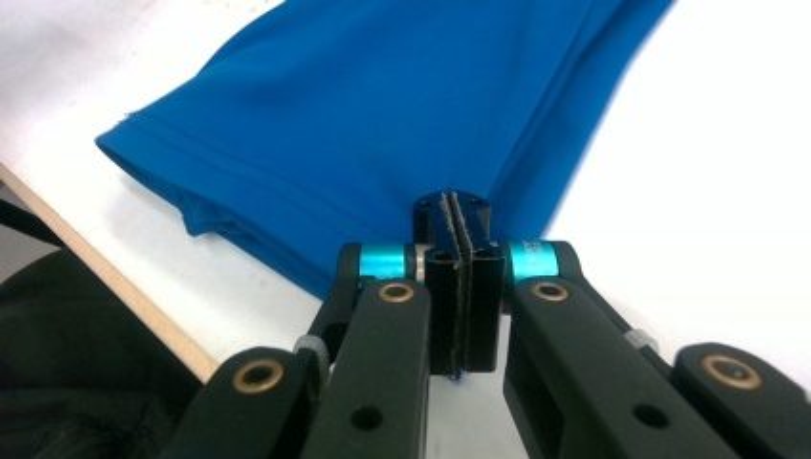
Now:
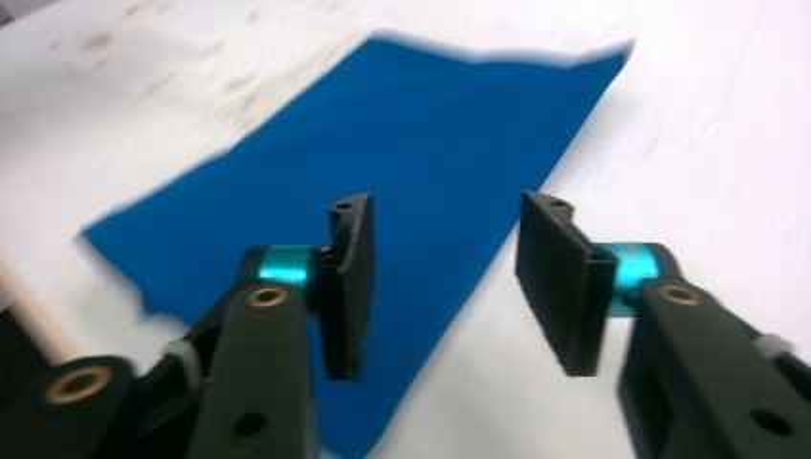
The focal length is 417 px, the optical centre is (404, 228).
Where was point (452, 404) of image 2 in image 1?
hidden
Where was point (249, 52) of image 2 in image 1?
out of view
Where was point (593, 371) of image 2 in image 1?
on the gripper
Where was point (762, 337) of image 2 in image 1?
on the gripper
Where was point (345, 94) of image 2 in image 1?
out of view
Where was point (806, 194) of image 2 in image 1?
out of view
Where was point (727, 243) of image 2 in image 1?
out of view
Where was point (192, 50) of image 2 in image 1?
out of view
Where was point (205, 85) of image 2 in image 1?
out of view
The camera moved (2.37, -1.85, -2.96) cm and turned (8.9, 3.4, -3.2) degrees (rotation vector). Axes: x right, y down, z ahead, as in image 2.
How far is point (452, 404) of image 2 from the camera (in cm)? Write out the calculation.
Same point in image 1: hidden, so can't triangulate
Depth by eye ≈ 14.1 cm
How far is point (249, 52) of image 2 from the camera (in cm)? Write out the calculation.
Same point in image 1: out of view, so can't triangulate
Depth by eye ≈ 33.2 cm
